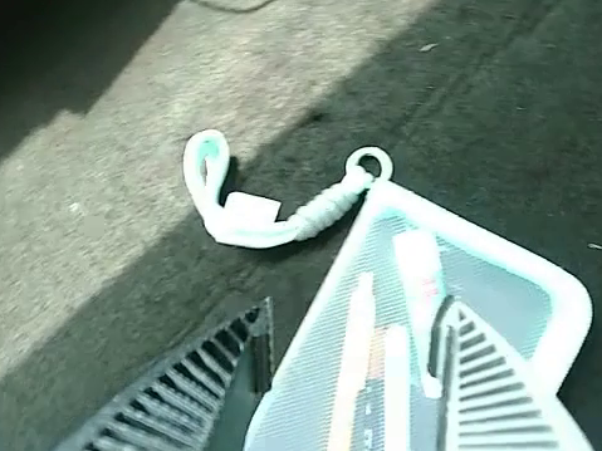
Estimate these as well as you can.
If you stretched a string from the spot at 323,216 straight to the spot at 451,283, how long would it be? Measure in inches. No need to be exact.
3
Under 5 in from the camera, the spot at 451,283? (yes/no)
No.
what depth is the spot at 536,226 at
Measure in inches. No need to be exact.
11
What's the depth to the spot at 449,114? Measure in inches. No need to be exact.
11
